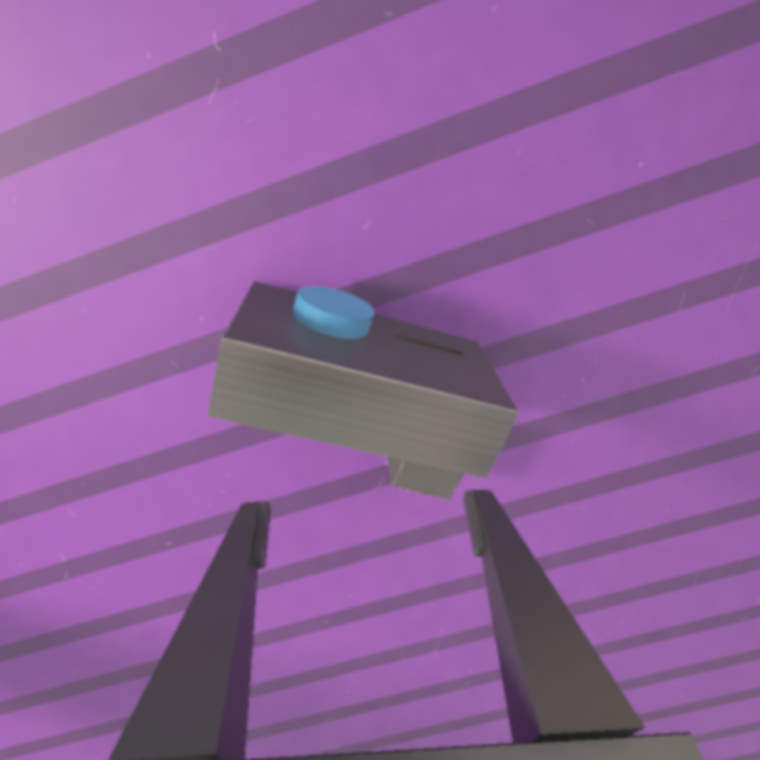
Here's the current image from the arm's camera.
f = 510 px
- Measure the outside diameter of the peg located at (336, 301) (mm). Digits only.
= 30
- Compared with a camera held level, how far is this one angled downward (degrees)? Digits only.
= 62
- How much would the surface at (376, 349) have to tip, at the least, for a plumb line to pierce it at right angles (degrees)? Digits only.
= 90
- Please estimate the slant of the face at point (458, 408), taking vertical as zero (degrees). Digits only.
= 89
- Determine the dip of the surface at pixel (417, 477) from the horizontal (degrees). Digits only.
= 0
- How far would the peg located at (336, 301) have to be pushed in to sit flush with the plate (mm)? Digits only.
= 8
